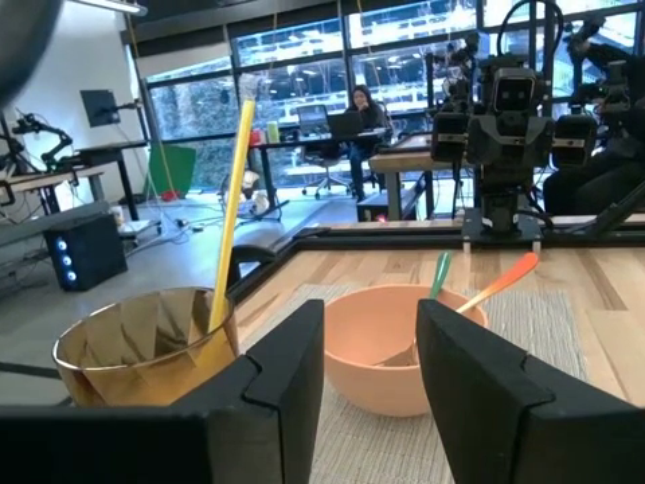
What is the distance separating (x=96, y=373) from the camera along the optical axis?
200mm

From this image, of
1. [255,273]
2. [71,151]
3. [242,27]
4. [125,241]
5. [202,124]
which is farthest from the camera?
[202,124]

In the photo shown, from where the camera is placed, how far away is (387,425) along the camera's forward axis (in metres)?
0.347

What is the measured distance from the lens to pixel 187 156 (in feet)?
17.290

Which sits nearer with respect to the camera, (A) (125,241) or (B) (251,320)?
(B) (251,320)

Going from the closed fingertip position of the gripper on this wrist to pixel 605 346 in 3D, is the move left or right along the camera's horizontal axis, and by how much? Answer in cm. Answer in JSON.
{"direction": "right", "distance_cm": 26.1}

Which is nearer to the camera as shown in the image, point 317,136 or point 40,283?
point 40,283

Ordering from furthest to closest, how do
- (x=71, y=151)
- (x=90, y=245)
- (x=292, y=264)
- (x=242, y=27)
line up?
(x=242, y=27), (x=71, y=151), (x=90, y=245), (x=292, y=264)

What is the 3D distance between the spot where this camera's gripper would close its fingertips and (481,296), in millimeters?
290

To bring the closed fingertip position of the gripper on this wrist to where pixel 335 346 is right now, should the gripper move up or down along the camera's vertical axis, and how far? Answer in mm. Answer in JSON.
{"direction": "down", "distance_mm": 74}

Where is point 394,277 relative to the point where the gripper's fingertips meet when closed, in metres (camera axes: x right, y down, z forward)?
(0.095, 0.033, 0.539)

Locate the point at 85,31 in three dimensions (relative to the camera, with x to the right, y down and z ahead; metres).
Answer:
(-2.408, -2.137, 4.466)

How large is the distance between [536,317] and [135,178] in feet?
16.713

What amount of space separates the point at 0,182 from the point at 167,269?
1.276 metres

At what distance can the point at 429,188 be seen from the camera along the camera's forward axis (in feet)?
9.494

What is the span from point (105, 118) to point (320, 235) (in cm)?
375.8

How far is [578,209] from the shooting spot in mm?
1930

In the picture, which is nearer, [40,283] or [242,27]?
[40,283]

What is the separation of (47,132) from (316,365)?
14.164 feet

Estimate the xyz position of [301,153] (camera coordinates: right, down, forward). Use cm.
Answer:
(-22.1, -94.6, 471.1)

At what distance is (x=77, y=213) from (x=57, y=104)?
4.365ft

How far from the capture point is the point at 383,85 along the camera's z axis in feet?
14.570

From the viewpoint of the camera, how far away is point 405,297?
425mm

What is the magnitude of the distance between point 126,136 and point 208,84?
3.861 feet

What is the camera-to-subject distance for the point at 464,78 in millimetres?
601

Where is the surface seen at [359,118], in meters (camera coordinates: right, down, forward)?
(0.326, -1.075, 3.815)

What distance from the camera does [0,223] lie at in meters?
3.487
